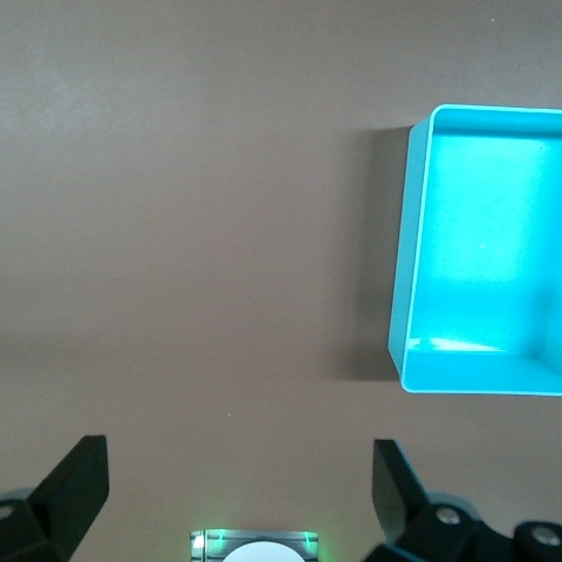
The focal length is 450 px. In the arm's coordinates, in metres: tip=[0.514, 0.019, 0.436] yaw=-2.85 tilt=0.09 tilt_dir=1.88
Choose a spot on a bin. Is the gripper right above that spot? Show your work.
Bin: pixel (409, 258)
Spot straight below the gripper: (262, 258)
Offset right in the image ≈ 0.180 m
Offset up in the image ≈ 0.004 m
Image right, in the arm's axes = (cos(yaw), sin(yaw)) = (cos(-2.85), sin(-2.85)) = (-0.958, -0.287)
Image up, in the arm's axes = (-sin(yaw), cos(yaw)) = (0.287, -0.958)
Move = offset right × image right + offset up × image up = 0.180 × (-0.958, -0.287) + 0.004 × (0.287, -0.958) = (-0.171, -0.055) m
New position = tip + move = (0.514, 0.019) + (-0.171, -0.055) = (0.343, -0.036) m
Length of the move = √((-0.171)² + (-0.055)²) = 0.180 m
Lined up (within 0.02 m)? 0.180 ≥ 0.02, so no
